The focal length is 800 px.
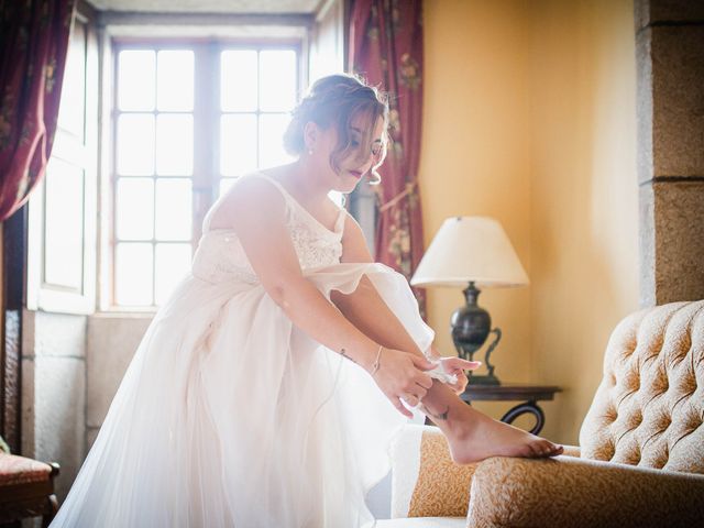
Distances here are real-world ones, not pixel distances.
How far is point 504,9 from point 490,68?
29cm

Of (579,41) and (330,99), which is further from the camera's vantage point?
(579,41)

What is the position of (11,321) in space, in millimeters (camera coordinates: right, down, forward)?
(-1415, 240, 3324)

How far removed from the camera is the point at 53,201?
11.5ft

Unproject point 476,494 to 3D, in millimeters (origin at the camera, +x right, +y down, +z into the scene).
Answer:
(185, 342, 1186)

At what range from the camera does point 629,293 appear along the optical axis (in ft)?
8.64

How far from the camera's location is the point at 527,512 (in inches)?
44.4

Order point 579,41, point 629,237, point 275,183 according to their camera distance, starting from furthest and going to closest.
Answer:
point 579,41, point 629,237, point 275,183

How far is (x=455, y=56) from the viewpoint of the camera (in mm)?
3660

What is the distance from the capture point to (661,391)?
69.8 inches

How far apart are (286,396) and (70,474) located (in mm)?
2476

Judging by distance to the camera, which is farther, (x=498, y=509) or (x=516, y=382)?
(x=516, y=382)

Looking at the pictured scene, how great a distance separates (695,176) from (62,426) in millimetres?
2777

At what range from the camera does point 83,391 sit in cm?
369

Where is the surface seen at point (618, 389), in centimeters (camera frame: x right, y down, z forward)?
(64, 30, 191)

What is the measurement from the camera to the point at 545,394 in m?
3.00

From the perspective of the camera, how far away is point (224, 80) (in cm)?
404

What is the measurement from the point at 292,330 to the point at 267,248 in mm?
175

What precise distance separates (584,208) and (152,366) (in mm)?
1987

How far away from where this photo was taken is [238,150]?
402 centimetres

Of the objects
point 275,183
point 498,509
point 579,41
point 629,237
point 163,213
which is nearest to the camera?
point 498,509

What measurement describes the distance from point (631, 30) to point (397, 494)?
1.67 metres

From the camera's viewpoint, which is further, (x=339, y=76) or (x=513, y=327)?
(x=513, y=327)
